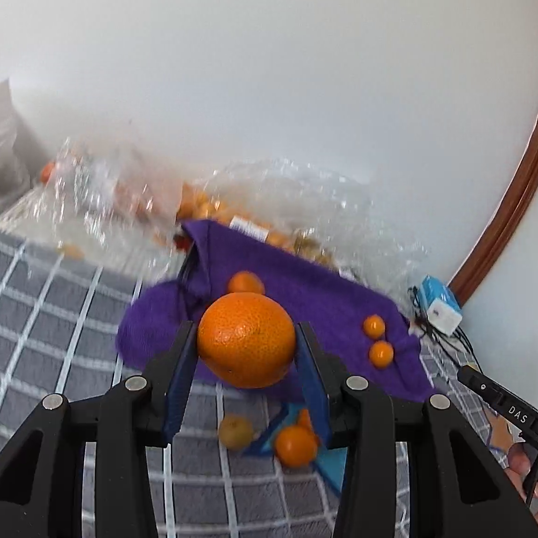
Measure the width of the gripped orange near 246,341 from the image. 1.5 inches
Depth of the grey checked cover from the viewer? 6.7 inches
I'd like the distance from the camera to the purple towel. 15.8 inches
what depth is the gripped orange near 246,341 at 3.9 inches
